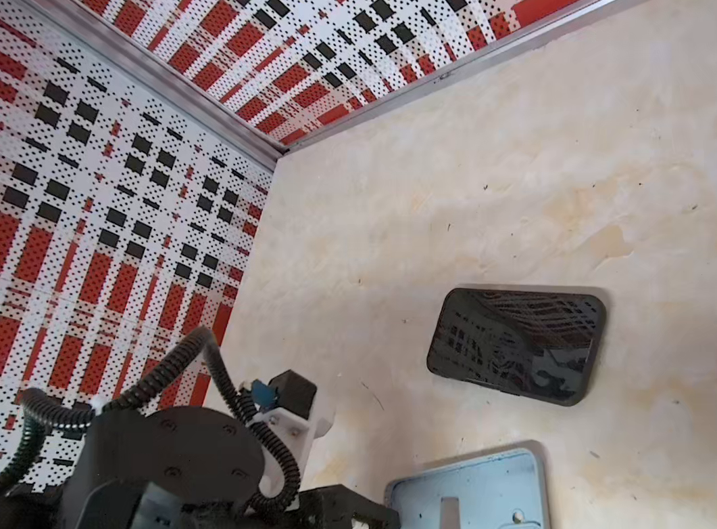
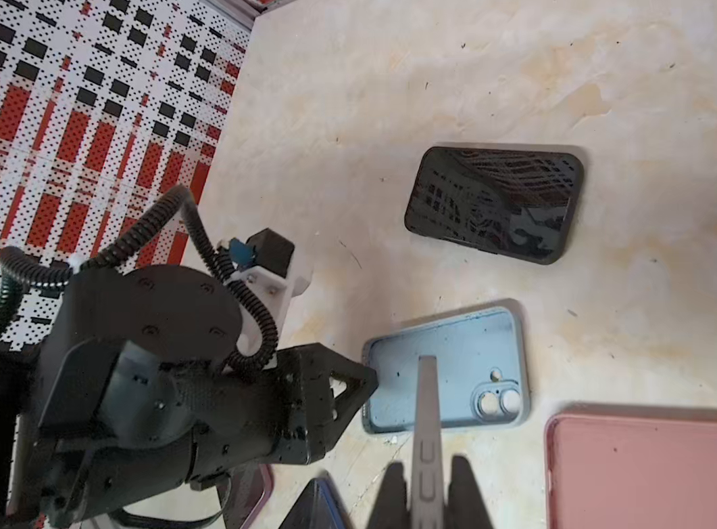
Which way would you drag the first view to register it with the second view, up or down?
Up
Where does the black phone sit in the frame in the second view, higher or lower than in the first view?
Higher
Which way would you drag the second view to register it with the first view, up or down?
Down
